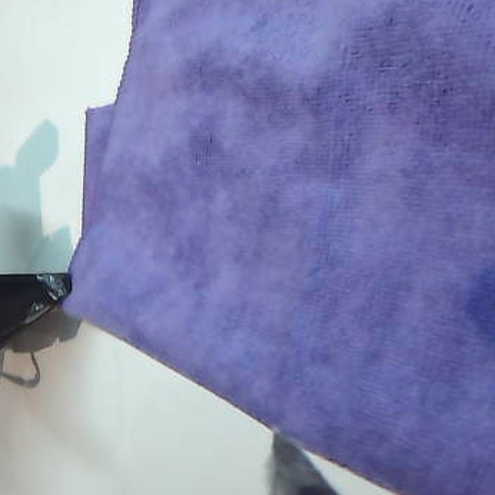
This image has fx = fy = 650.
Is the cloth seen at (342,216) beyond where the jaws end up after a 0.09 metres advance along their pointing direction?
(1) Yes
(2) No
(1) Yes
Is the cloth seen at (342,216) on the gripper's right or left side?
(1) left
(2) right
(2) right
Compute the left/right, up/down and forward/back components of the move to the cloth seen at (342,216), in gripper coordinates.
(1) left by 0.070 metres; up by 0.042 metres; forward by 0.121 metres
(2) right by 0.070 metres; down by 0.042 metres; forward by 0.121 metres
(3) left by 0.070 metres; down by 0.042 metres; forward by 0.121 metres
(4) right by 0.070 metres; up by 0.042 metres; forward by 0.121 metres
(2) right by 0.070 metres; down by 0.042 metres; forward by 0.121 metres
